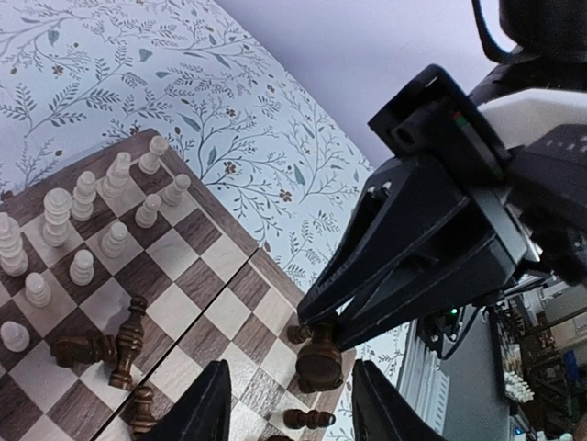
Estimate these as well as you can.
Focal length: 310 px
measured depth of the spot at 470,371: 18.9 inches
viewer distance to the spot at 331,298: 4.5 inches
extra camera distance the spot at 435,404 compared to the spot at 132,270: 7.0 inches
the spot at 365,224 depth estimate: 5.6 inches
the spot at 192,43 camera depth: 15.5 inches
